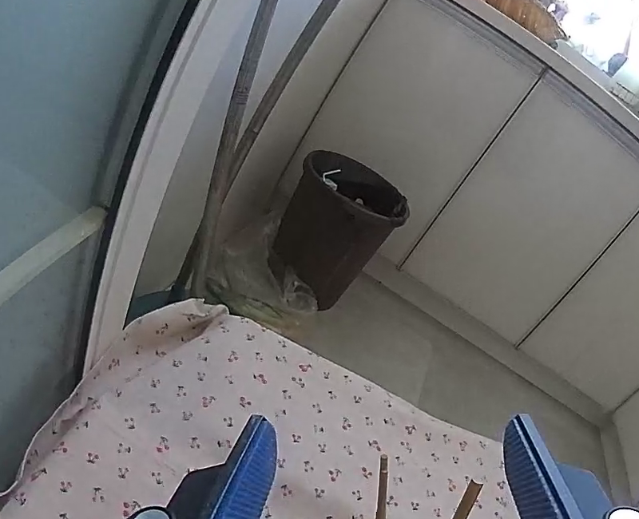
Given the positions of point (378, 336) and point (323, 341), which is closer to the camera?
point (323, 341)

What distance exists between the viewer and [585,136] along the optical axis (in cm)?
101.4

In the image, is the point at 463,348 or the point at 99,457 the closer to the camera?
the point at 99,457

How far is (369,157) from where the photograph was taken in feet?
3.979

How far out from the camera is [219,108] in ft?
2.267

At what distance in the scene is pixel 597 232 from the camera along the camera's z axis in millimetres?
1089

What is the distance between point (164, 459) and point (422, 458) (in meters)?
0.308

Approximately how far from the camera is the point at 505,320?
1.271 metres

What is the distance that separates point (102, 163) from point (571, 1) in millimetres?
1666

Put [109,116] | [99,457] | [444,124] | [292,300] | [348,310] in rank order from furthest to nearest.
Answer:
[348,310]
[444,124]
[292,300]
[99,457]
[109,116]

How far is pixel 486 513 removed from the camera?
0.515 meters

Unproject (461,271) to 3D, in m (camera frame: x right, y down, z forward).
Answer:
(0.370, 0.028, 1.255)

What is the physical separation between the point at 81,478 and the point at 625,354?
4.434 ft

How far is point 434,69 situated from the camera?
3.531ft

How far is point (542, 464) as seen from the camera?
0.282 feet

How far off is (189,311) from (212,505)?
1.759ft

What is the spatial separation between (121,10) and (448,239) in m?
1.096

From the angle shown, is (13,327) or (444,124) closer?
(13,327)

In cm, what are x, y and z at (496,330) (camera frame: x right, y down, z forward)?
(48.7, 19.5, 129.2)

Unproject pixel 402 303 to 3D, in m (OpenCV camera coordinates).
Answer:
(0.232, 0.123, 1.356)

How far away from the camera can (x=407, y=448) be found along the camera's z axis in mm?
553

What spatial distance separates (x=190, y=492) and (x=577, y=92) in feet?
3.838

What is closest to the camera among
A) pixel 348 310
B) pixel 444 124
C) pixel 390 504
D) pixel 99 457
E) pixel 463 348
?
pixel 99 457
